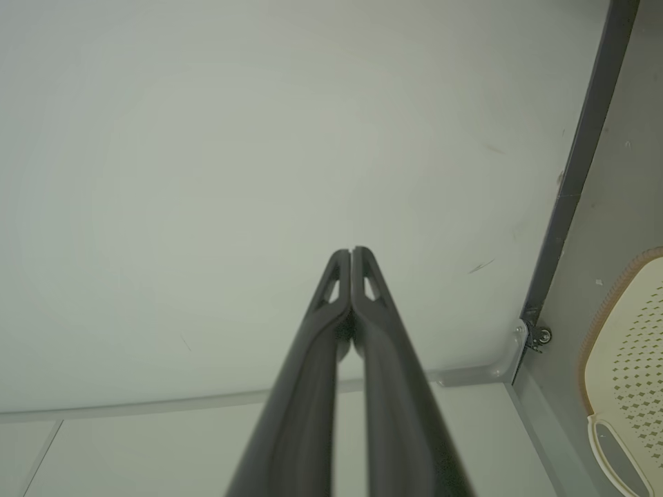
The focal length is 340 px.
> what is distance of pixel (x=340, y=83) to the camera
Approximately 47.3 cm
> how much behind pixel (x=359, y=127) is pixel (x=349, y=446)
Approximately 22.8 cm
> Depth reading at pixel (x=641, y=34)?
Approximately 45.2 cm
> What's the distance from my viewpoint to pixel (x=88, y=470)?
Approximately 75.7 cm
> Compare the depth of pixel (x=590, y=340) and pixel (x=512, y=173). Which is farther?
Pixel (x=512, y=173)
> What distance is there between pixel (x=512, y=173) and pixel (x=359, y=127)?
Approximately 28.0 cm
